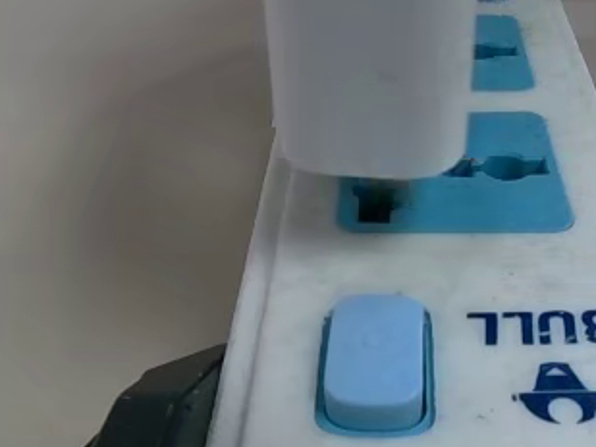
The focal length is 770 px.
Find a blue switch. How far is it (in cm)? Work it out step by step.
Pixel: (375, 363)
Opposite edges: (319, 365), (433, 365)
Span in the image = 433 - 319 = 114 px
True span ≈ 1.3 cm
Distance from the camera = focal length * true span / span in the image = 770 * 1.3 / 114 = 8.8 cm
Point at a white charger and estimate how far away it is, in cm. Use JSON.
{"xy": [369, 6], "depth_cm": 6.7}
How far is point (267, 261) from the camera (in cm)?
9.9
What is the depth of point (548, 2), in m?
0.164
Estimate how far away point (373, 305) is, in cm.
8.8
